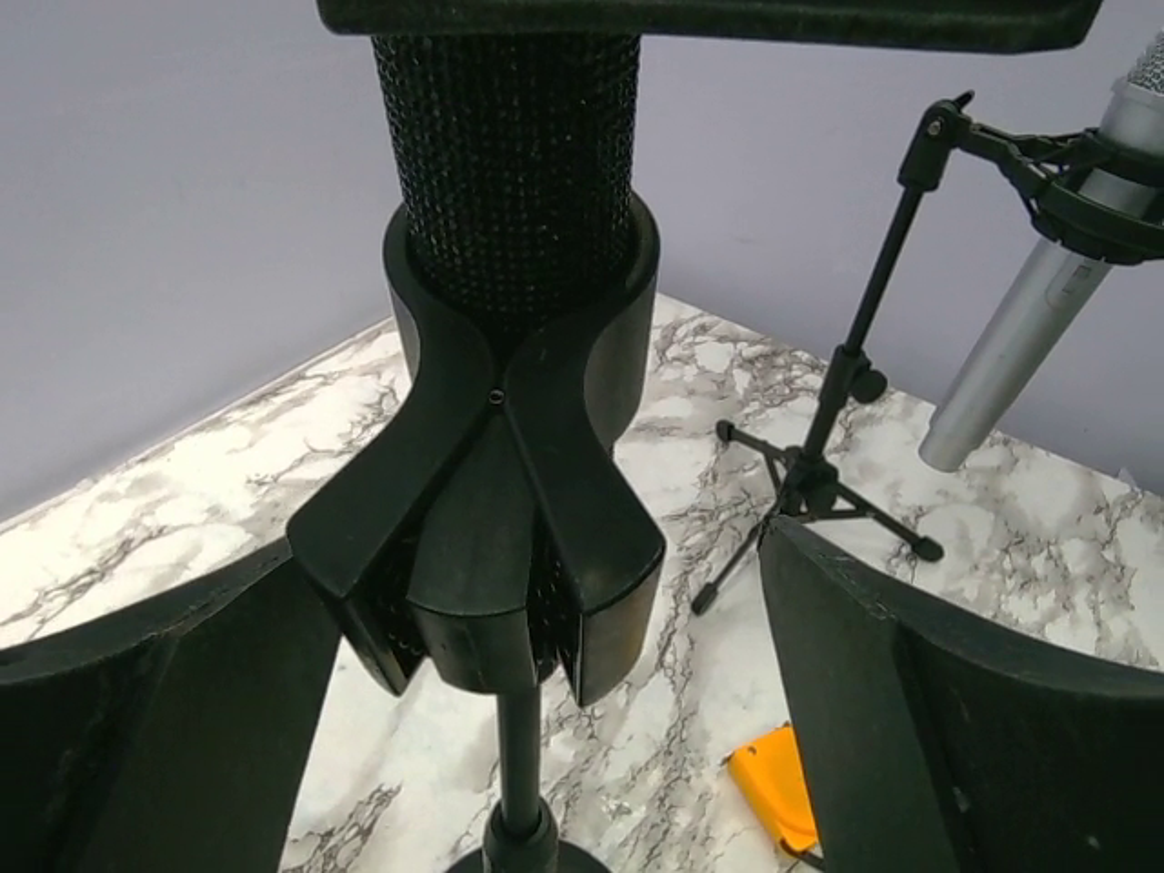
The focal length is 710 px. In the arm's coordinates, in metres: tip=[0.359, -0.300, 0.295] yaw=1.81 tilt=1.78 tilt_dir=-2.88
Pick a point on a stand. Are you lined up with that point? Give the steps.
Stand: at (522, 844)
Going straight down, the gripper lands at: (556, 534)
Gap right in the image ≈ -0.005 m
Gap up in the image ≈ -0.014 m
Image right, in the arm's axes = (cos(yaw), sin(yaw)) = (cos(1.81), sin(1.81)) = (-0.237, 0.972)
Image up, in the arm's axes = (-sin(yaw), cos(yaw)) = (-0.972, -0.237)
Move = gap right * image right + gap up * image up = -0.005 * (-0.237, 0.972) + (-0.014) * (-0.972, -0.237) = (0.015, -0.002) m
New position = tip + move = (0.359, -0.300) + (0.015, -0.002) = (0.374, -0.302) m
Length of the move = sqrt(0.015^2 + (-0.002)^2) = 0.015 m
Lined up (within 0.02 m)? 0.015 < 0.02, so yes
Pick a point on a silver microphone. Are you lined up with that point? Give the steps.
Silver microphone: at (1057, 280)
Going straight down, the gripper lands at: (556, 534)
Gap right in the image ≈ 0.229 m
Gap up in the image ≈ 0.206 m
Image right, in the arm's axes = (cos(yaw), sin(yaw)) = (cos(1.81), sin(1.81)) = (-0.237, 0.972)
Image up, in the arm's axes = (-sin(yaw), cos(yaw)) = (-0.972, -0.237)
Move = gap right * image right + gap up * image up = 0.229 * (-0.237, 0.972) + 0.206 * (-0.972, -0.237) = (-0.255, 0.174) m
New position = tip + move = (0.359, -0.300) + (-0.255, 0.174) = (0.104, -0.126) m
Length of the move = sqrt((-0.255)^2 + 0.174^2) = 0.309 m
Lined up (within 0.02 m)? 0.309 >= 0.02, so no
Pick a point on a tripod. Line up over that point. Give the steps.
Tripod: at (810, 486)
Going straight down, the gripper lands at: (556, 534)
Gap right in the image ≈ 0.171 m
Gap up in the image ≈ 0.257 m
Image right, in the arm's axes = (cos(yaw), sin(yaw)) = (cos(1.81), sin(1.81)) = (-0.237, 0.972)
Image up, in the arm's axes = (-sin(yaw), cos(yaw)) = (-0.972, -0.237)
Move = gap right * image right + gap up * image up = 0.171 * (-0.237, 0.972) + 0.257 * (-0.972, -0.237) = (-0.290, 0.105) m
New position = tip + move = (0.359, -0.300) + (-0.290, 0.105) = (0.069, -0.195) m
Length of the move = sqrt((-0.290)^2 + 0.105^2) = 0.308 m
Lined up already (within 0.02 m)? 0.308 >= 0.02, so no
